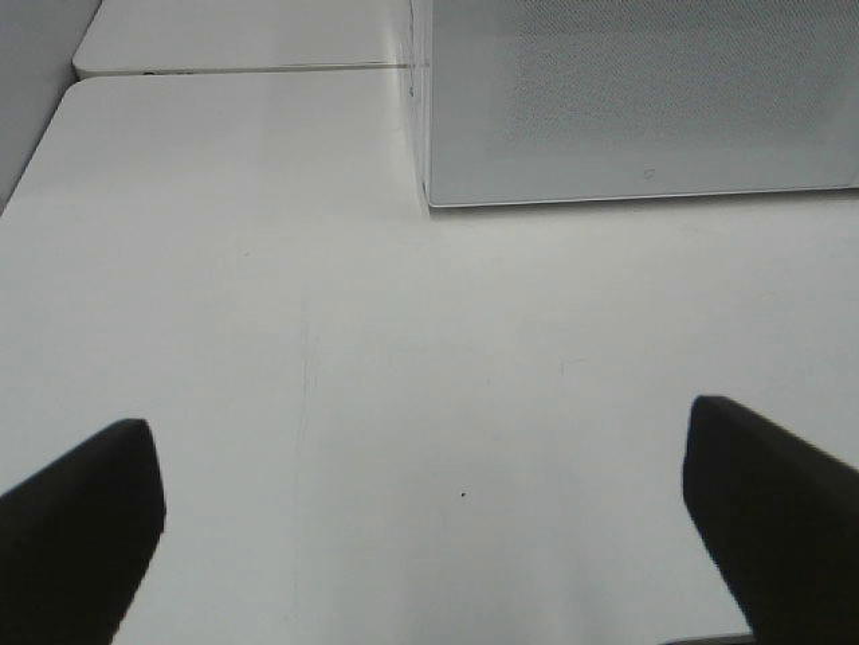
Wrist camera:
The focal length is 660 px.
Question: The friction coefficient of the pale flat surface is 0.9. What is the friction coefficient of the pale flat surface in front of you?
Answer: Its friction coefficient is 0.9.

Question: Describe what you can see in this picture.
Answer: A mostly bare, pale grey-white surface with a grey panel that has a finely dotted area standing at the upper right, and two dark gripper fingers reaching in from the lower corners.

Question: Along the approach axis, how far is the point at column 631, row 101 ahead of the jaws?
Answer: About 39.1 centimeters

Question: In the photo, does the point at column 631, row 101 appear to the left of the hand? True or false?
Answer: False

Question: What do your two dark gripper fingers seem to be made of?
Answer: They look like they are made of black plastic or rubber.

